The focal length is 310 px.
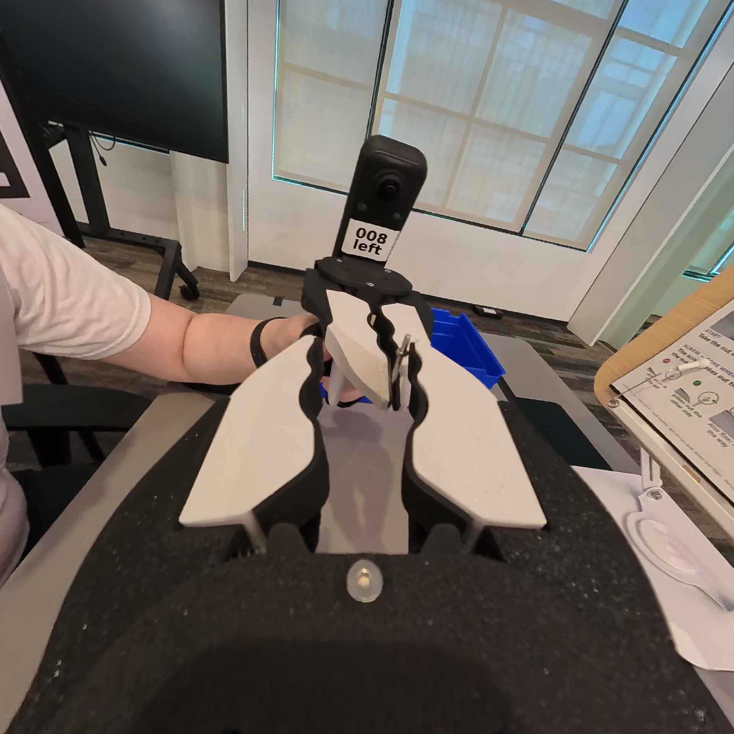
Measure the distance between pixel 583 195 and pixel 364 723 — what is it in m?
3.68

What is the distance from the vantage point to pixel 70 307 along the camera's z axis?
0.30 metres

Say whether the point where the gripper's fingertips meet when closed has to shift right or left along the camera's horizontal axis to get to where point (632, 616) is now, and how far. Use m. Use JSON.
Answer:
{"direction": "right", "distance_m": 0.043}

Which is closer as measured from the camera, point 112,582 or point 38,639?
point 112,582

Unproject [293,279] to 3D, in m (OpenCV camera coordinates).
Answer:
(-0.679, -0.802, 2.827)

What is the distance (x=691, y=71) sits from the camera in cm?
230.2

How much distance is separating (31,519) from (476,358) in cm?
68.0

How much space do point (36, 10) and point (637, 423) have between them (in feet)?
6.60

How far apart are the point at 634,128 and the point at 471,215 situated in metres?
1.37

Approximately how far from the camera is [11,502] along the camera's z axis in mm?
343

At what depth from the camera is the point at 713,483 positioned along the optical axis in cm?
28.1

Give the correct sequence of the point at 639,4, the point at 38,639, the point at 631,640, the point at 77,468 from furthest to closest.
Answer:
the point at 639,4 → the point at 77,468 → the point at 38,639 → the point at 631,640

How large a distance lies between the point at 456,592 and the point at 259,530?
39 millimetres

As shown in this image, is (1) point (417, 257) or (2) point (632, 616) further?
(1) point (417, 257)

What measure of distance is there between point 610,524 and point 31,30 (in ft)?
6.42

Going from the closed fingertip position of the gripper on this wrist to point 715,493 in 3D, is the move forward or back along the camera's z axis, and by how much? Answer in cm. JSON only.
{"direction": "forward", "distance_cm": 13.8}

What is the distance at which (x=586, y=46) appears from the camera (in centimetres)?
221.0

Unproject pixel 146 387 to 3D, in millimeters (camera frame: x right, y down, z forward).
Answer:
(-1008, 93, 1406)

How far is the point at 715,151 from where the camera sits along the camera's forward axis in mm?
2255

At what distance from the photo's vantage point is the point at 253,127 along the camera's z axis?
2.28 m

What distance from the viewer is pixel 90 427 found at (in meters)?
0.48

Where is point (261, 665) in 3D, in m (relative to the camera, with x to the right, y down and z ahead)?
(-0.014, 0.039, 0.040)

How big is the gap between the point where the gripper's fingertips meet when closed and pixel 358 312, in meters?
0.05

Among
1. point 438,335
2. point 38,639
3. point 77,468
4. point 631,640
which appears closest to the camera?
point 631,640

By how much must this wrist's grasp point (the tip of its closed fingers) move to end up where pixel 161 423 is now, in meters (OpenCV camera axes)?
(-0.259, 0.082, 0.247)

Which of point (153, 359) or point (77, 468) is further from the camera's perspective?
point (77, 468)

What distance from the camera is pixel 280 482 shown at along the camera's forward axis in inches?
2.65
